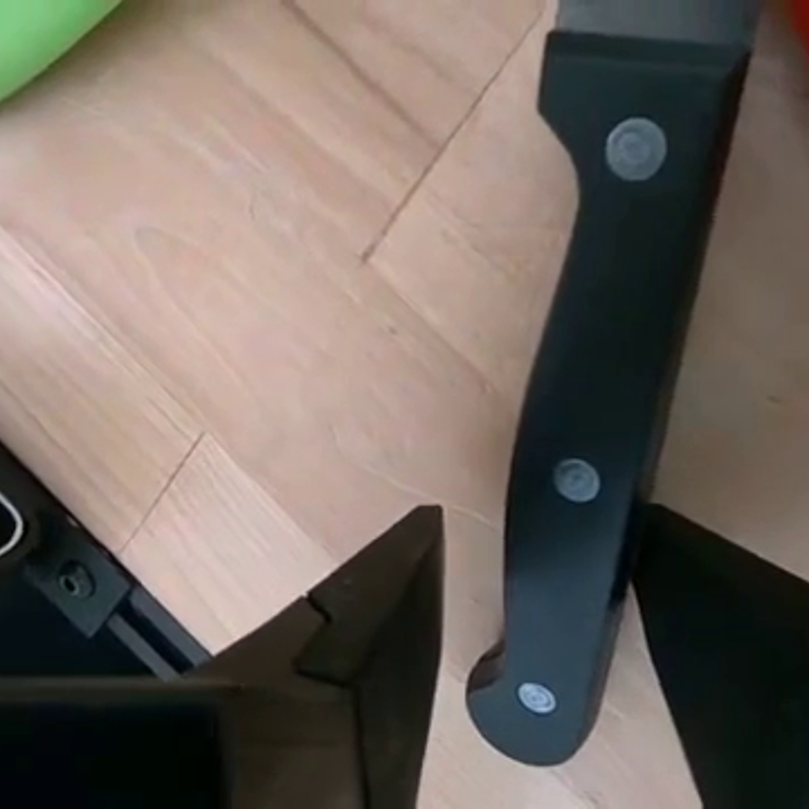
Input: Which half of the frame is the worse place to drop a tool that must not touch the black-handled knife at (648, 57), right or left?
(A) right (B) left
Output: (A)
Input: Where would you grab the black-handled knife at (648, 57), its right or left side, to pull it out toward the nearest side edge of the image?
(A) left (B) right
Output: (B)
